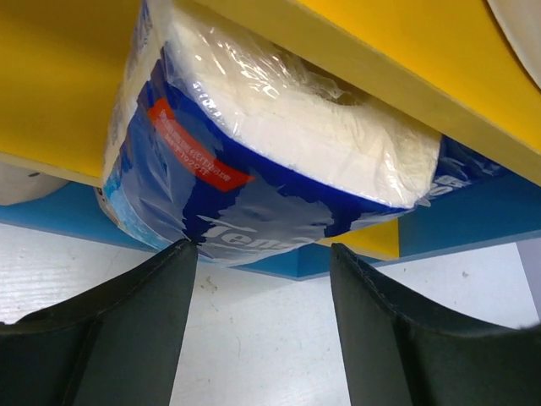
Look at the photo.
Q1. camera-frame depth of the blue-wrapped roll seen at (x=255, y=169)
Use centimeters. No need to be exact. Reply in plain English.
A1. The range from the camera to the blue-wrapped roll seen at (x=255, y=169) is 9 cm.

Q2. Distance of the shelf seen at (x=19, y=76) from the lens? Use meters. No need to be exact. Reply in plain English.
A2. The shelf seen at (x=19, y=76) lies at roughly 0.17 m from the camera.

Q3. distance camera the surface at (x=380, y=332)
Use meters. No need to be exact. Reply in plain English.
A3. From where the picture was taken, the surface at (x=380, y=332) is about 0.08 m away.

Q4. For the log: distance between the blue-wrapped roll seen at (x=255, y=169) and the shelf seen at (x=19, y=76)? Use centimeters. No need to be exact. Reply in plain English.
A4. The Euclidean distance from the blue-wrapped roll seen at (x=255, y=169) to the shelf seen at (x=19, y=76) measures 14 cm.

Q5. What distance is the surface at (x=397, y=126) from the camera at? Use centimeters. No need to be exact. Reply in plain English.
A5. From the lens, the surface at (x=397, y=126) is about 11 cm away.

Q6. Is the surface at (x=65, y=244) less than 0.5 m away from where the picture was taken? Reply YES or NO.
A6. YES

